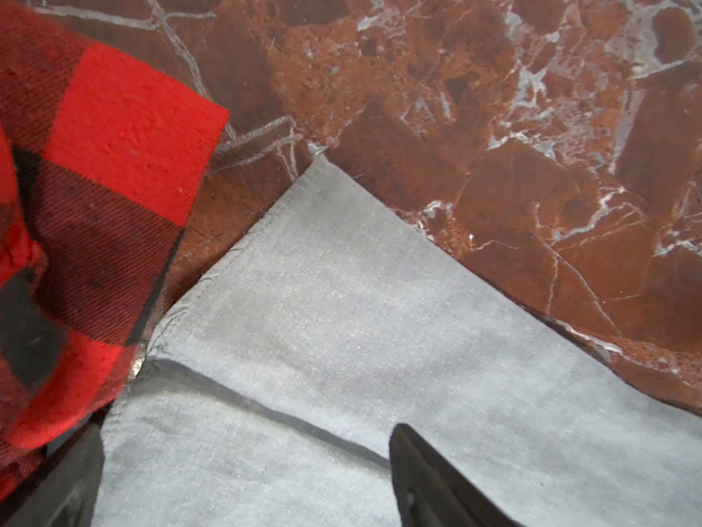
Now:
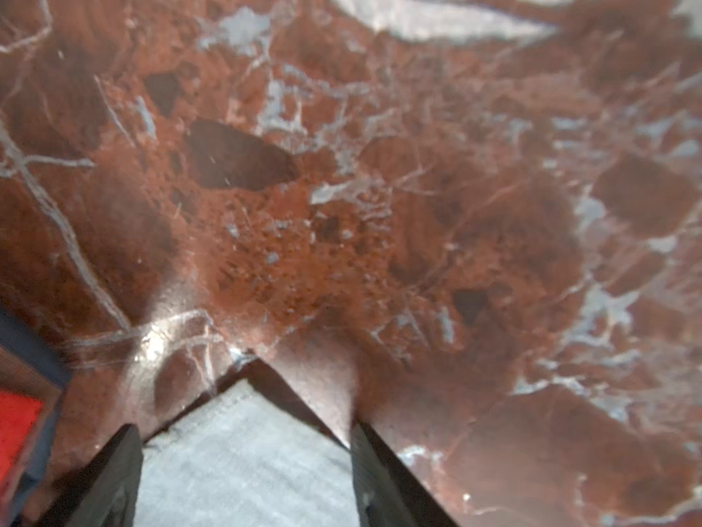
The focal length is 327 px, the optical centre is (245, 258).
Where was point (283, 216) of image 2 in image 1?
[341, 40]
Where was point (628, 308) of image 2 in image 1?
[542, 79]
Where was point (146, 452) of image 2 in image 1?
[248, 237]
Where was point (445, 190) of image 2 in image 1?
[434, 15]
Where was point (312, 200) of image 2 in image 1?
[358, 28]
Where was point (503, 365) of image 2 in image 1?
[480, 129]
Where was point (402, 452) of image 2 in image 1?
[427, 207]
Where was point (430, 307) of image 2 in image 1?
[433, 94]
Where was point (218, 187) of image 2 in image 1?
[299, 24]
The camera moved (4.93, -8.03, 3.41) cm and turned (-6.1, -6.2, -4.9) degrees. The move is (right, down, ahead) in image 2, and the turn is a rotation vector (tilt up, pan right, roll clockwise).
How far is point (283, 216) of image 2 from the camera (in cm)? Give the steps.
Same point in image 1: (341, 40)
Lens distortion: small, but non-square pixels can throw off triangulation
Depth by eye ≈ 8.2 cm
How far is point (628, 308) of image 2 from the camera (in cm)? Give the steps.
Same point in image 1: (542, 79)
Lens distortion: small, but non-square pixels can throw off triangulation
Depth by eye ≈ 7.7 cm
